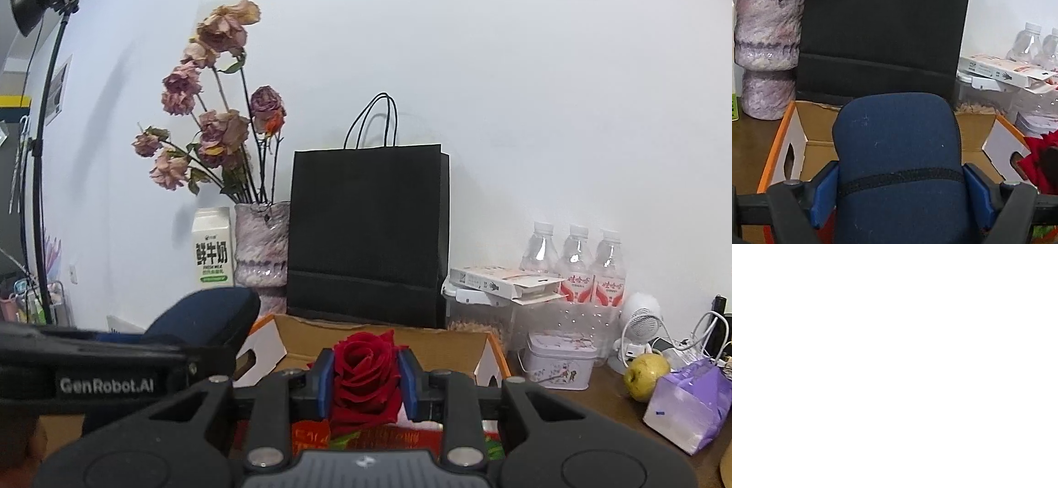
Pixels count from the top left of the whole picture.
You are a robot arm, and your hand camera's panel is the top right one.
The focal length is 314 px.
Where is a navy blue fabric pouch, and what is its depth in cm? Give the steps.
Location: (896, 139)
Edges: (838, 174), (963, 173)
Size in the image = sqrt((963 - 838)^2 + (174 - 173)^2) = 125 px
True size: about 5.6 cm
Distance = focal length * true size / size in the image = 314 * 5.6 / 125 = 14.1 cm
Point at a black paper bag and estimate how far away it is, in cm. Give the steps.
Location: (887, 13)
Edges: (803, 12), (962, 34)
Size in the image = sqrt((962 - 803)^2 + (34 - 12)^2) = 161 px
True size: about 24.7 cm
Distance = focal length * true size / size in the image = 314 * 24.7 / 161 = 48.2 cm
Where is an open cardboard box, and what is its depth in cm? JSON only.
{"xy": [778, 147], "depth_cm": 30.9}
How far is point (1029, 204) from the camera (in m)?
0.086
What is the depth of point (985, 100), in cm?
51.6
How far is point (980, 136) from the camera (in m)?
0.504
